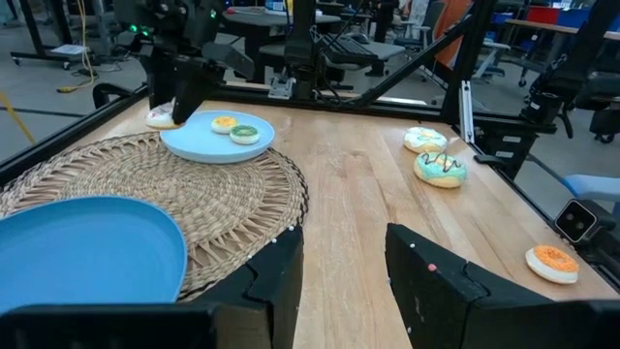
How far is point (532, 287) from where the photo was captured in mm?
332

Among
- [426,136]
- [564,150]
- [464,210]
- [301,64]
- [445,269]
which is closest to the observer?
[445,269]

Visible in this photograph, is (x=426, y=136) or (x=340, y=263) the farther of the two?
(x=426, y=136)

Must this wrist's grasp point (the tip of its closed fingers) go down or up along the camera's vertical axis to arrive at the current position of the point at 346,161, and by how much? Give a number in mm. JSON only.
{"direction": "up", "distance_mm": 47}

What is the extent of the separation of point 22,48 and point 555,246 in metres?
5.045

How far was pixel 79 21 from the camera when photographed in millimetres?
3584

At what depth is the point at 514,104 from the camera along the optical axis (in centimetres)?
319.3

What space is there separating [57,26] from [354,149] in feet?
14.573

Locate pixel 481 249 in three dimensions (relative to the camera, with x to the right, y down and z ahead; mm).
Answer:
(204, 87, 376)

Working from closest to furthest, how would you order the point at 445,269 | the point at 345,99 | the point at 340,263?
the point at 445,269 < the point at 340,263 < the point at 345,99

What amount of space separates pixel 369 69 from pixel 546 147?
2694 millimetres

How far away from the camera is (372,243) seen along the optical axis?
36.7 centimetres

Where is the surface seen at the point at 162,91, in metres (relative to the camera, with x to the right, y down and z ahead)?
(-0.183, -0.105, 0.380)

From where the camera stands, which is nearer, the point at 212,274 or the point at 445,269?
the point at 445,269

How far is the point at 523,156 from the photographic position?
79.2 cm

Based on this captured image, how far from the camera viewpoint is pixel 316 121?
0.680 metres

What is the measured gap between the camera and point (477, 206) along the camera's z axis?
454 millimetres

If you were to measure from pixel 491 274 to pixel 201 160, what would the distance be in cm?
45.2

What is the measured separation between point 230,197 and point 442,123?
57.3 cm

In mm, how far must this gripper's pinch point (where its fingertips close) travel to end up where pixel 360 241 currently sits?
269

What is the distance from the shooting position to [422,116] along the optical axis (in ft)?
2.484

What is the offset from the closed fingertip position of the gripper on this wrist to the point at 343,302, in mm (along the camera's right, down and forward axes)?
(19, 98, 183)

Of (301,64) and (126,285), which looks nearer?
(126,285)

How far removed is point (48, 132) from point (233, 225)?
97.77 inches

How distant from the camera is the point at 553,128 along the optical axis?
76.4 centimetres

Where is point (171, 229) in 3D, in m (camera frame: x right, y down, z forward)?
(-0.133, 0.049, 0.296)

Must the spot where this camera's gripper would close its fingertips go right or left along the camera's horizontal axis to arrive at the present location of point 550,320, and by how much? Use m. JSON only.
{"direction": "right", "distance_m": 0.021}
